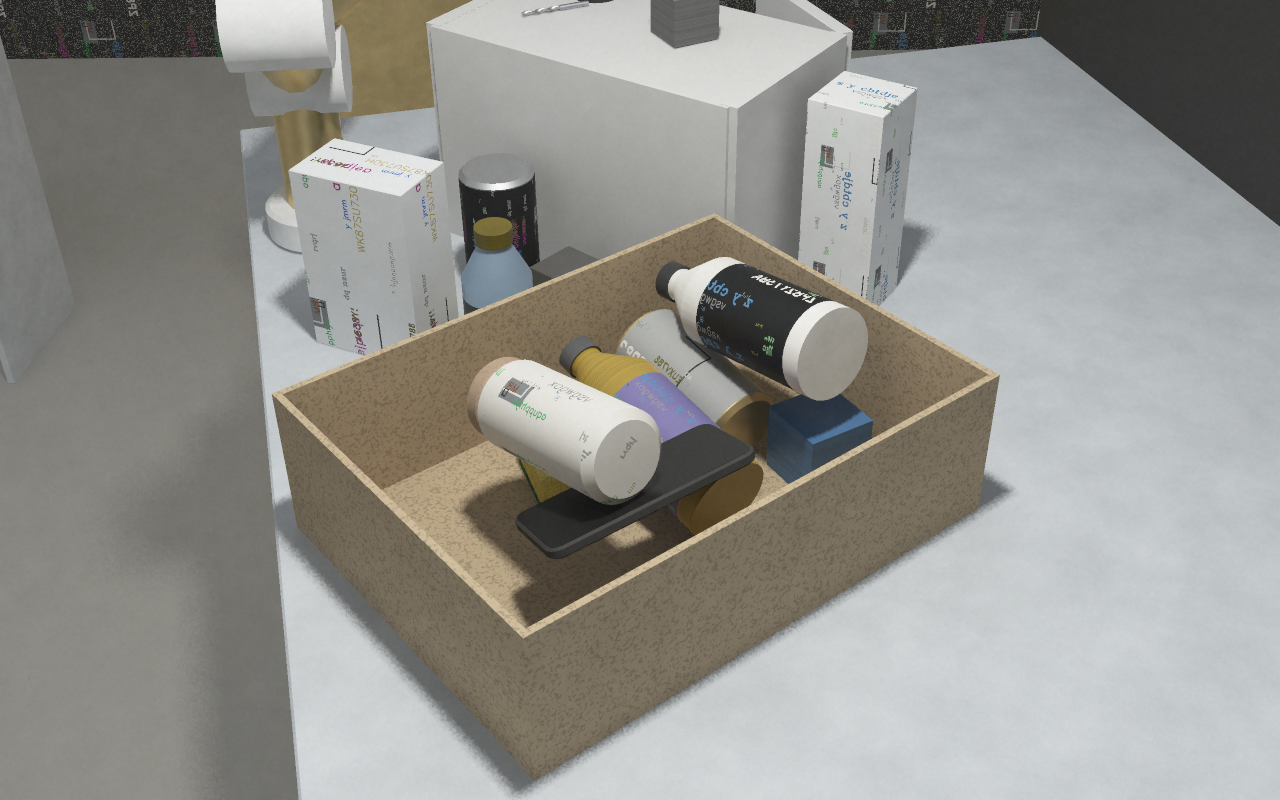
**Looking at this photo, is the jar @ [565, 428] or the box @ [374, 244] farther from where the picture was taken?**
the box

**Quick one: depth of the spot at pixel [361, 370]? Roughly is fine. Write numbers in words.**
forty-one inches

**From the camera's viewpoint, is the block @ [812, 434] closer in than the spot at pixel [860, 799]? (Y/N)**
N

